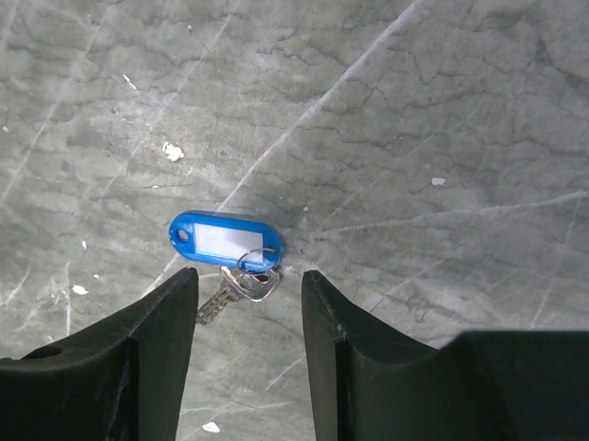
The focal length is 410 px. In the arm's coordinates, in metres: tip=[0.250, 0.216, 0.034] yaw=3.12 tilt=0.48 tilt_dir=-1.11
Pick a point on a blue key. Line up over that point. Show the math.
Blue key: at (233, 242)
Going straight down, the gripper lands at: (265, 247)
Error right in the picture ≈ -0.013 m
Error up in the picture ≈ 0.002 m
Picture right, in the arm's axes = (cos(yaw), sin(yaw)) = (cos(3.12), sin(3.12)) = (-1.000, 0.022)
Picture up, in the arm's axes = (-sin(yaw), cos(yaw)) = (-0.022, -1.000)
Move = error right · picture right + error up · picture up = -0.013 · (-1.000, 0.022) + 0.002 · (-0.022, -1.000) = (0.013, -0.002) m
Target = tip + move = (0.250, 0.216) + (0.013, -0.002) = (0.263, 0.214) m
Distance to move = √(0.013² + (-0.002)²) = 0.013 m
Lined up before moving (within 0.02 m)? 0.013 < 0.02, so yes
